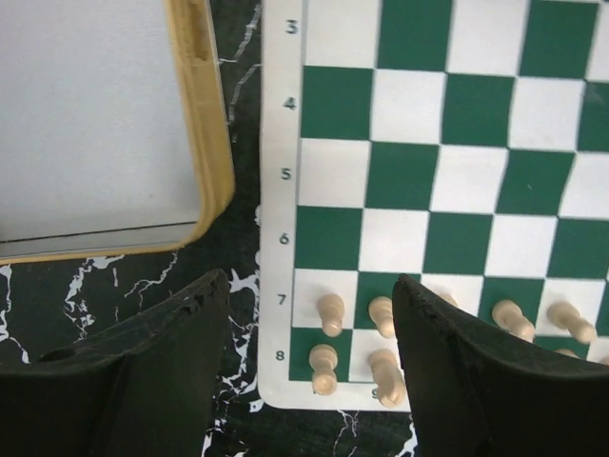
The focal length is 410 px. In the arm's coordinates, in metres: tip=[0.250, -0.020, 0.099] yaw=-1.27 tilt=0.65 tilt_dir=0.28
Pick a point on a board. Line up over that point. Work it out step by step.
Board: at (495, 132)
Where the gripper would land: (308, 229)
Offset right in the image ≈ 0.099 m
Offset up in the image ≈ 0.054 m
Image right, in the arm's axes = (cos(yaw), sin(yaw)) = (cos(-1.27), sin(-1.27)) = (0.296, -0.955)
Image up, in the arm's axes = (-sin(yaw), cos(yaw)) = (0.955, 0.296)
Move = offset right * image right + offset up * image up = 0.099 * (0.296, -0.955) + 0.054 * (0.955, 0.296) = (0.081, -0.079) m
Goal = tip + move = (0.250, -0.020) + (0.081, -0.079) = (0.331, -0.099) m
Distance to move = sqrt(0.081^2 + (-0.079)^2) = 0.113 m
Lined up before the move (within 0.02 m)? 0.113 >= 0.02, so no
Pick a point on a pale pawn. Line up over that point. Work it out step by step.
Pale pawn: at (508, 318)
Where the gripper would land: (308, 229)
Offset right in the image ≈ 0.116 m
Offset up in the image ≈ -0.049 m
Image right, in the arm's axes = (cos(yaw), sin(yaw)) = (cos(-1.27), sin(-1.27)) = (0.296, -0.955)
Image up, in the arm's axes = (-sin(yaw), cos(yaw)) = (0.955, 0.296)
Move = offset right * image right + offset up * image up = 0.116 * (0.296, -0.955) + (-0.049) * (0.955, 0.296) = (-0.012, -0.125) m
Goal = tip + move = (0.250, -0.020) + (-0.012, -0.125) = (0.238, -0.145) m
Distance to move = sqrt((-0.012)^2 + (-0.125)^2) = 0.126 m
Lined up before the move (within 0.02 m)? 0.126 >= 0.02, so no
